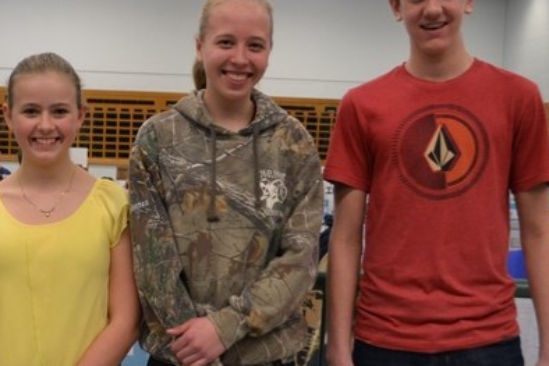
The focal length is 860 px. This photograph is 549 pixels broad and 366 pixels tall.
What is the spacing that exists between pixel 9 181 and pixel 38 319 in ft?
1.01

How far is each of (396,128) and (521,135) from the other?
253mm

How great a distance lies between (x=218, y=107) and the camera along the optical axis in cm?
177

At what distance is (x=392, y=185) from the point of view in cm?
177

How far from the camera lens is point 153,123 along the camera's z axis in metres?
1.75

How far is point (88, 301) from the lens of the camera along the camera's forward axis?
1.68 metres

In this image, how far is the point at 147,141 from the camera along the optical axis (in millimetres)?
1723

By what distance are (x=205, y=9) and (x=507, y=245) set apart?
788 millimetres

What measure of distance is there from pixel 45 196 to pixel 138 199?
0.20 m

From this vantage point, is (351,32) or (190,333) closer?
(190,333)

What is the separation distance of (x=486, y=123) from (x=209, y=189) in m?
0.57

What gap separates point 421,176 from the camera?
69.5 inches

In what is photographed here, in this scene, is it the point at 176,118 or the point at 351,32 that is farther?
the point at 351,32

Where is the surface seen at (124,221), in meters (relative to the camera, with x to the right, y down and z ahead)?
(-0.31, 0.08, 1.74)

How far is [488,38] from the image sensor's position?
15693mm

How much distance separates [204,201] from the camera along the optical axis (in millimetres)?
1692

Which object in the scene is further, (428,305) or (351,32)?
(351,32)

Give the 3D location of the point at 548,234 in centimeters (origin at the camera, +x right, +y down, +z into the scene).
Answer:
(56, 11, 185)

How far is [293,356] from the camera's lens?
1743 millimetres

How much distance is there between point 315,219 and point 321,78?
1323 centimetres

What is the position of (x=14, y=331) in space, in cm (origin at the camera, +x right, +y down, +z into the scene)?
(-52, 30, 165)
